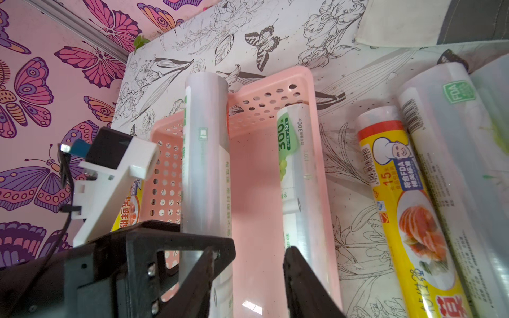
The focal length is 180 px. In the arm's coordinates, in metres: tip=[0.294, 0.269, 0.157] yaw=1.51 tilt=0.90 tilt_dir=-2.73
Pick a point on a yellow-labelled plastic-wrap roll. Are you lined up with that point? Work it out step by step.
Yellow-labelled plastic-wrap roll: pixel (433, 294)
Spot straight below the gripper: (300, 239)
Gap right in the picture ≈ 0.093 m
Gap up in the picture ≈ -0.030 m
Picture right, in the arm's axes = (cos(yaw), sin(yaw)) = (cos(1.51), sin(1.51)) = (0.061, 0.998)
Picture up, in the arm's axes = (-sin(yaw), cos(yaw)) = (-0.998, 0.061)
Move = gap right × picture right + gap up × picture up = 0.093 × (0.061, 0.998) + (-0.030) × (-0.998, 0.061) = (0.036, 0.091) m
Target = tip + move = (0.294, 0.269) + (0.036, 0.091) = (0.330, 0.360) m
Distance to move = √(0.036² + 0.091²) = 0.098 m
Lined up (within 0.02 m)? 0.098 ≥ 0.02, so no
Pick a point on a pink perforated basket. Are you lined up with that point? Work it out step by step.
Pink perforated basket: pixel (285, 88)
Spot straight below the gripper: (300, 239)
Gap right in the picture ≈ 0.000 m
Gap up in the picture ≈ 0.147 m
Picture right, in the arm's axes = (cos(yaw), sin(yaw)) = (cos(1.51), sin(1.51)) = (0.061, 0.998)
Picture up, in the arm's axes = (-sin(yaw), cos(yaw)) = (-0.998, 0.061)
Move = gap right × picture right + gap up × picture up = 0.000 × (0.061, 0.998) + 0.147 × (-0.998, 0.061) = (-0.147, 0.009) m
Target = tip + move = (0.294, 0.269) + (-0.147, 0.009) = (0.147, 0.278) m
Distance to move = √((-0.147)² + 0.009²) = 0.147 m
Lined up (within 0.02 m)? 0.147 ≥ 0.02, so no
